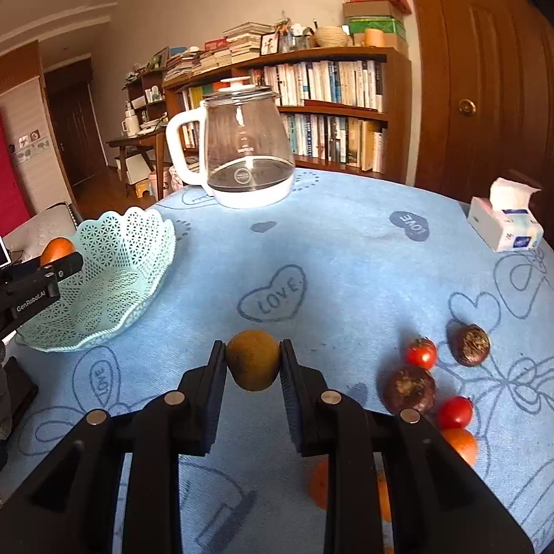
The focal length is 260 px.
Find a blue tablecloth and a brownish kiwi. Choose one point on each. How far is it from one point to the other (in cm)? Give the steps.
Blue tablecloth: at (340, 264), depth ≈ 27.8 cm
Brownish kiwi: at (254, 360), depth ≈ 10.2 cm
Gap across the image ≈ 10.8 cm
Depth gap = 27.8 - 10.2 = 17.6 cm
Total distance = sqrt(gap across the image^2 + depth gap^2) = sqrt(10.8^2 + 17.6^2) = 20.6 cm
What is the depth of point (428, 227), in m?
0.313
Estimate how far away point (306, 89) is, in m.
0.918
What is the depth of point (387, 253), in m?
0.283
